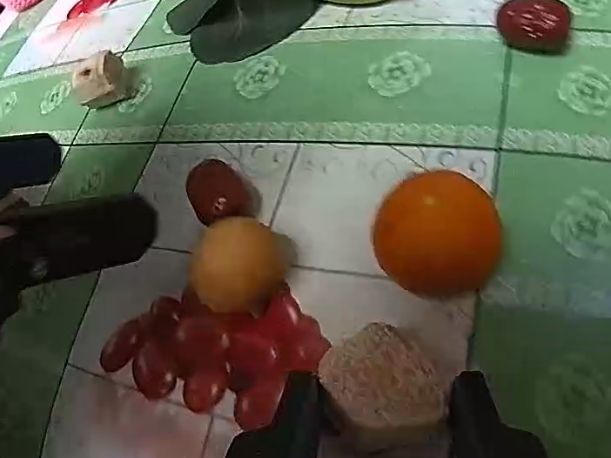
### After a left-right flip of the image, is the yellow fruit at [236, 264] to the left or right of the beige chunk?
Right

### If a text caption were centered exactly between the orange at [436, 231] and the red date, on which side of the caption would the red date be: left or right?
Left

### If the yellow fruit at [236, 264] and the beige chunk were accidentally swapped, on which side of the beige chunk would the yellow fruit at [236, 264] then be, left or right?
Right

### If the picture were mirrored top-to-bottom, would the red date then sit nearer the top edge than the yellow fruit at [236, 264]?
No

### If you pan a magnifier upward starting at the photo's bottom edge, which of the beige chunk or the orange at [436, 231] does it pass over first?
The beige chunk

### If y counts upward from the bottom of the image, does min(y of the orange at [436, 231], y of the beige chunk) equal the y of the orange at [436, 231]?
No

